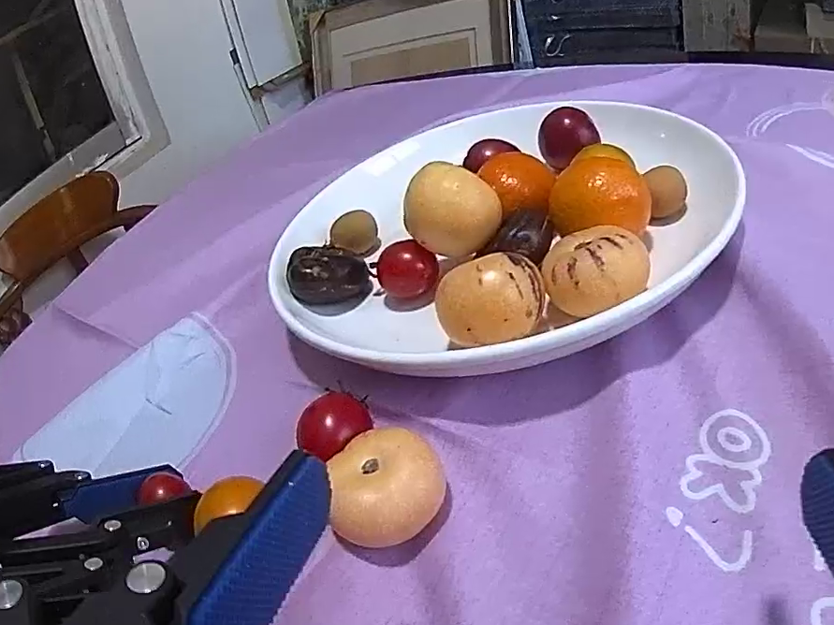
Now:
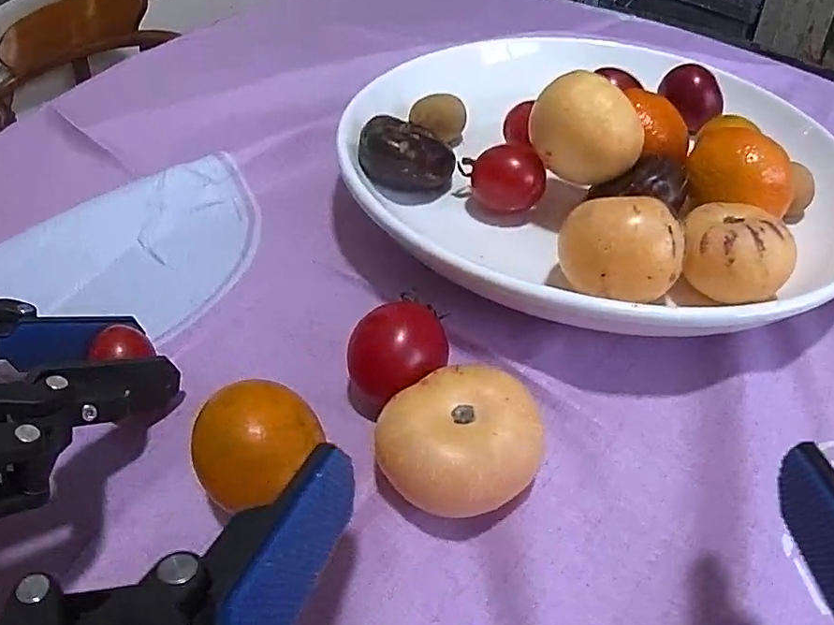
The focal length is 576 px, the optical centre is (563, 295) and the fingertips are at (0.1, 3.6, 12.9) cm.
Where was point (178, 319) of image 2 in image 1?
[186, 452]
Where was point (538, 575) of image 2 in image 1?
[458, 581]
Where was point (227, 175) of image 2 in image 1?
[203, 329]
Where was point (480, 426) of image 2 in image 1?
[382, 472]
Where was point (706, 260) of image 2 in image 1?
[559, 289]
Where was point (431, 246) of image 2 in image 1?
[337, 346]
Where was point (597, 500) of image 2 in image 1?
[505, 512]
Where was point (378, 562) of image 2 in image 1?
[338, 593]
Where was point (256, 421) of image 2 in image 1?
[233, 502]
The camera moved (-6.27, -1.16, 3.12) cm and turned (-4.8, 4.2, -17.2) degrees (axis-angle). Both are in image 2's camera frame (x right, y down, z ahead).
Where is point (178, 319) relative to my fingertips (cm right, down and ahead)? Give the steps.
In image 1: (186, 452)
Lens distortion: too large to triangulate
Depth by eye ~ 18.9 cm
Right of the camera ~ -15.1 cm
Down from the camera ~ 0.9 cm
Offset = (right, down, depth) - fingertips = (-15.1, 0.9, 18.9) - (0.1, 3.6, 12.9) = (-15.2, -2.7, 6.0) cm
Between the fingers? no
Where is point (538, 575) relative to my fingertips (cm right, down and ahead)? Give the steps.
In image 1: (458, 581)
Lens distortion: too large to triangulate
Depth by eye ~ 13.9 cm
Right of the camera ~ -0.7 cm
Down from the camera ~ 7.4 cm
Offset = (right, down, depth) - fingertips = (-0.7, 7.4, 13.9) - (0.1, 3.6, 12.9) = (-0.8, 3.8, 1.0) cm
Between the fingers? no
